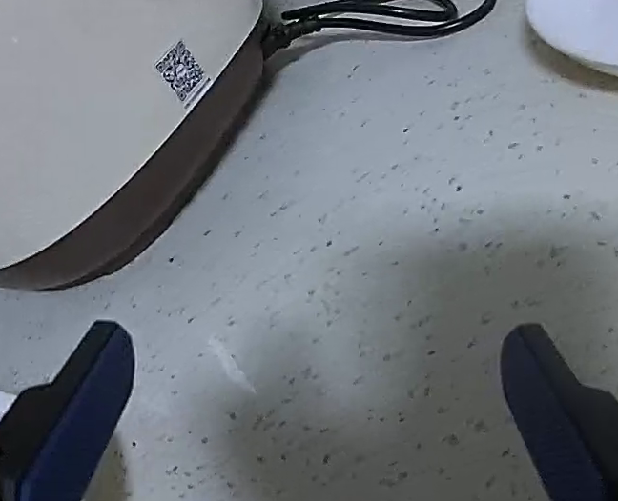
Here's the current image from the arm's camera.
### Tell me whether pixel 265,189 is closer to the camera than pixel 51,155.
No

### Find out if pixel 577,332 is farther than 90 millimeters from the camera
Yes

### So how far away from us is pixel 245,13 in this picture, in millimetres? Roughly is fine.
Approx. 333 millimeters

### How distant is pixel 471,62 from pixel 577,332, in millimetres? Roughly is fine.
Approx. 172 millimeters

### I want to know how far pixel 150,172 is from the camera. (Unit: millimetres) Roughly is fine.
Approx. 283 millimeters

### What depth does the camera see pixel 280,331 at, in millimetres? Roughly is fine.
Approx. 223 millimeters

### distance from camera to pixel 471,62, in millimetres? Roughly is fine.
Approx. 282 millimeters

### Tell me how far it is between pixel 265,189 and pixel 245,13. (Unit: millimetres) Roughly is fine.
Approx. 120 millimeters

